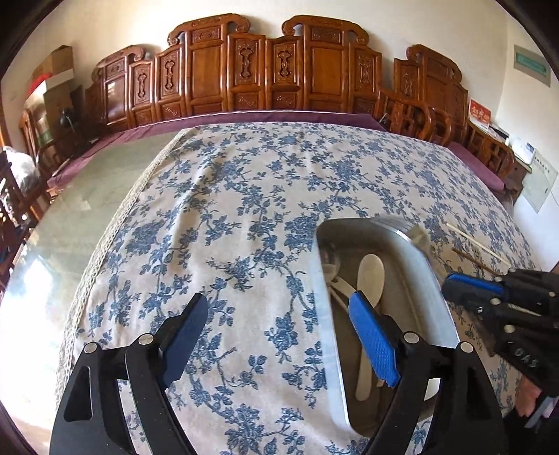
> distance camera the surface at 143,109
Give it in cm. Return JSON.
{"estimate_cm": 100.6}
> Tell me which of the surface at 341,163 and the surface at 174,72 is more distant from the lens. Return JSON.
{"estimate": "surface at 174,72"}
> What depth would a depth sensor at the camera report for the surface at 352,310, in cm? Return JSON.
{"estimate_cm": 11.2}
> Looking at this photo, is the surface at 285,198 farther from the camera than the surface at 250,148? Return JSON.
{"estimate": false}
